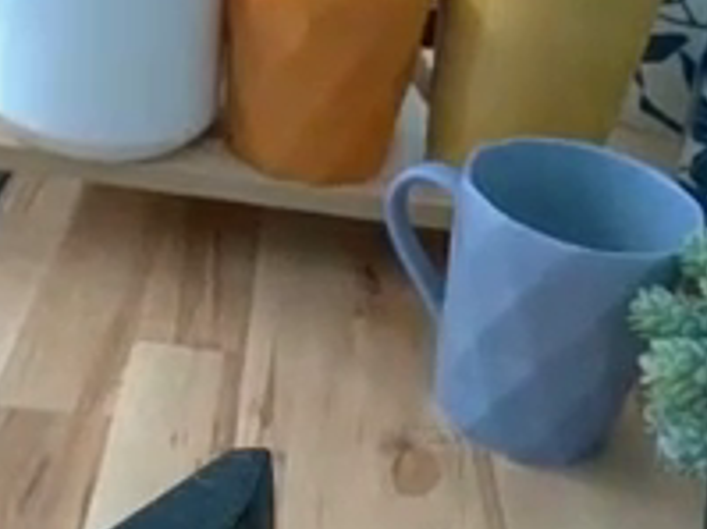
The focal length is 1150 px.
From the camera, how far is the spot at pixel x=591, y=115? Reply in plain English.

From the viewpoint of this photo, the spot at pixel x=591, y=115 is 19.2 in away.

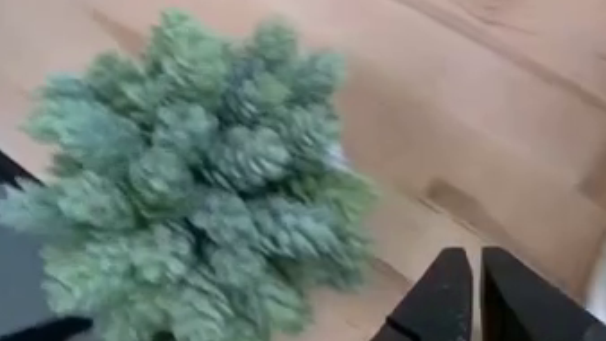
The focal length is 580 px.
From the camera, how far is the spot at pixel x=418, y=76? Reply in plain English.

From the viewpoint of this photo, the spot at pixel x=418, y=76 is 11.6 in away.

